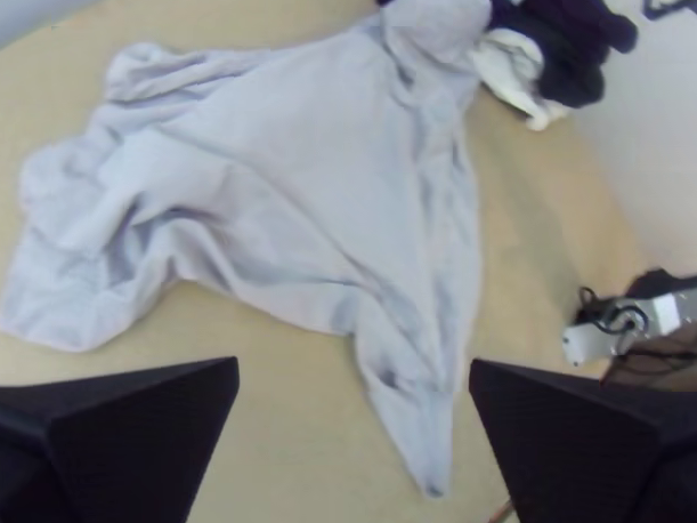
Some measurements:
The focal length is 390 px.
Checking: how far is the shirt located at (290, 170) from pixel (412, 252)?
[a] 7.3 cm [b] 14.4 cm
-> [b] 14.4 cm
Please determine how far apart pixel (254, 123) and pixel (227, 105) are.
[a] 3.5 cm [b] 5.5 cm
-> [a] 3.5 cm
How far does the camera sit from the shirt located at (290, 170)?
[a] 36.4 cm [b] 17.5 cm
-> [a] 36.4 cm
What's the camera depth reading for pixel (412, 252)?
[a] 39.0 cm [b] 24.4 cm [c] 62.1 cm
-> [a] 39.0 cm
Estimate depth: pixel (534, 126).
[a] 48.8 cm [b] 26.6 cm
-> [a] 48.8 cm
